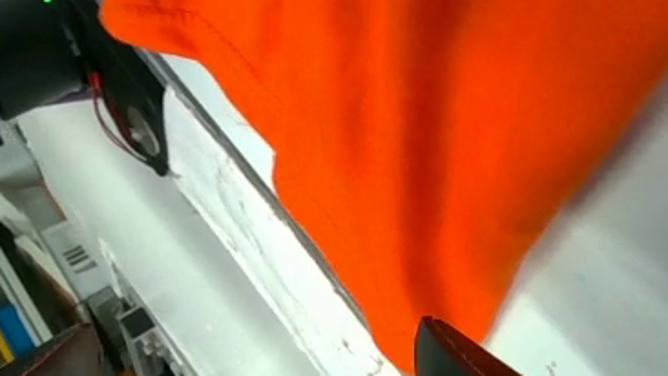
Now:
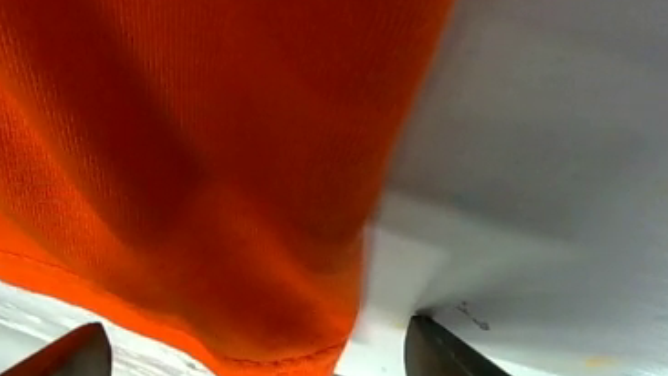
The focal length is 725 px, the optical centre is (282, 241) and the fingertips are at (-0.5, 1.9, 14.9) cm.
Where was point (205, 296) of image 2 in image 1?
[396, 264]
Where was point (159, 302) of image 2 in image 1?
[371, 259]
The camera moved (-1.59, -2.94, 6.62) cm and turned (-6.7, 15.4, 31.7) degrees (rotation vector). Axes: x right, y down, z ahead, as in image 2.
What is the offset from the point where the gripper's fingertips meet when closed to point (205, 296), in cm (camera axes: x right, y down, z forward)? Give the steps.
Same point in image 1: (396, 264)
Lens distortion: small
With the camera's turn undone = (396, 264) rotated by (6.7, -15.4, -31.7) degrees = (181, 172)
Parallax in y = 172 − 296 = -124 px
Pixels from centre = 172 − 241 = -69 px
Depth = (focal length × move down − pixels from centre × move ahead) / parallax = (725 × (-2.94) − (-69) × 6.62) / (-124) = (-2131.5 − (-456.78)) / (-124) = -1674.72 / (-124) = 13.5 cm
Right of the camera = (x − centre x) × depth / focal length = (205 − 282) × 13.5 / 725 = -1.4 cm
Down from the camera = (y − centre y) × depth / focal length = (296 − 241) × 13.5 / 725 = 1.0 cm
From the fingertips = (right, down, depth) − fingertips = (-1.4, 1.0, 13.5) − (-0.5, 1.9, 14.9) = (-0.9, -0.9, -1.4) cm
Between the fingers? maybe
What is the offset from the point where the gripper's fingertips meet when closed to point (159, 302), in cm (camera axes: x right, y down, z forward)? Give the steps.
Same point in image 1: (371, 259)
Lens distortion: small
With the camera's turn undone = (371, 259) rotated by (6.7, -15.4, -31.7) degrees = (157, 181)
Parallax in y = 181 − 302 = -121 px
Pixels from centre = 181 − 241 = -60 px
Depth = (focal length × move down − pixels from centre × move ahead) / parallax = (725 × (-2.94) − (-60) × 6.62) / (-121) = (-2131.5 − (-397.2)) / (-121) = -1734.3 / (-121) = 14.3 cm
Right of the camera = (x − centre x) × depth / focal length = (159 − 282) × 14.3 / 725 = -2.4 cm
Down from the camera = (y − centre y) × depth / focal length = (302 − 241) × 14.3 / 725 = 1.2 cm
From the fingertips = (right, down, depth) − fingertips = (-2.4, 1.2, 14.3) − (-0.5, 1.9, 14.9) = (-1.9, -0.7, -0.6) cm
Between the fingers? yes
